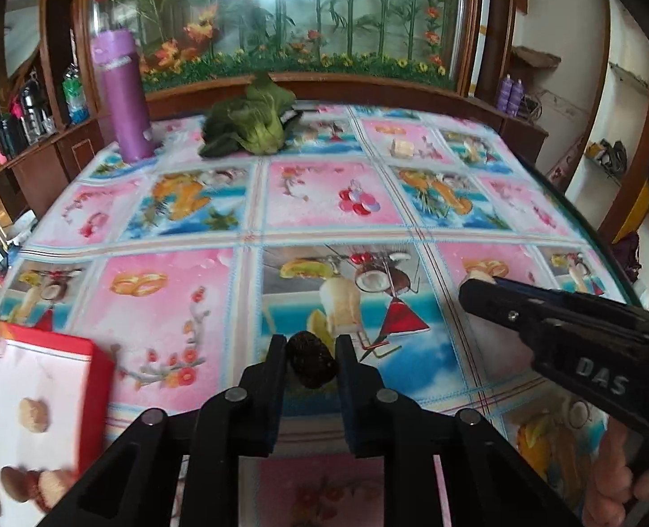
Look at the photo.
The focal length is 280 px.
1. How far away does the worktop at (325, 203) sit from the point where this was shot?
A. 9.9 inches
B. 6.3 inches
A
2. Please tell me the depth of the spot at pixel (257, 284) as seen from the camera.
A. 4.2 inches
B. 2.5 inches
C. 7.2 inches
C
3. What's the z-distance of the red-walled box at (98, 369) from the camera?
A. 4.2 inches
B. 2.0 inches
A
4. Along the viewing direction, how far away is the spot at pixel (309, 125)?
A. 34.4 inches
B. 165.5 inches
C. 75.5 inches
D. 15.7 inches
D
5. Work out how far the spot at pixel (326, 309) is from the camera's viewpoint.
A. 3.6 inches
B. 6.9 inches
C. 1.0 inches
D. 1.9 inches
B
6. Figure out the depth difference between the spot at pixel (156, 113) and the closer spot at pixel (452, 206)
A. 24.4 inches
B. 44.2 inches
A
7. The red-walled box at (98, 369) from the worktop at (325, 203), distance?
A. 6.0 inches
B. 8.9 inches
B
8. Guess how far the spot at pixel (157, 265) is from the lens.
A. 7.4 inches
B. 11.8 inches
A
